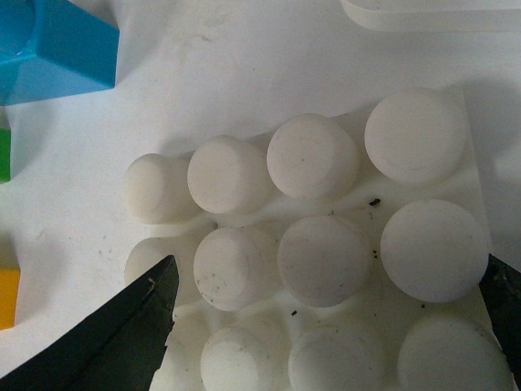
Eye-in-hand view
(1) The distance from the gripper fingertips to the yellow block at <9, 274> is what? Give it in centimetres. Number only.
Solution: 19.2
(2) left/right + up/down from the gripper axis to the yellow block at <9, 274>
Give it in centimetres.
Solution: 16.4 left, then 7.1 down
